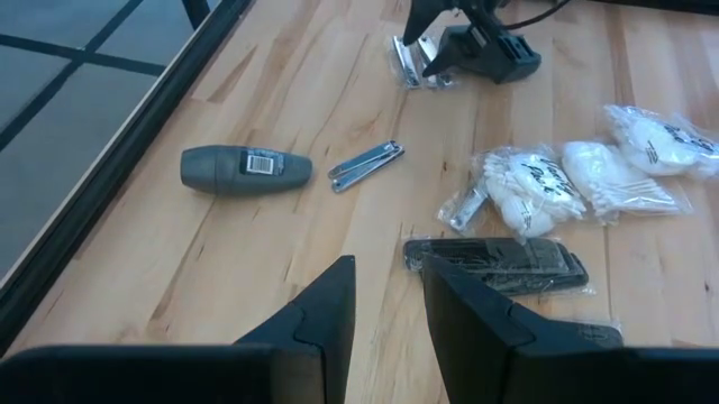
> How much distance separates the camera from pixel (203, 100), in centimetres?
40.7
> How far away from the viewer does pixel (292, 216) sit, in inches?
13.1
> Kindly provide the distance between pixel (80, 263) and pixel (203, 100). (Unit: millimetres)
205
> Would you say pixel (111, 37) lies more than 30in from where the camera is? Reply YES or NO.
YES
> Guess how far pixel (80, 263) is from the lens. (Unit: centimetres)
31.2
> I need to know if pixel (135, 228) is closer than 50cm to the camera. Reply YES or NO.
YES
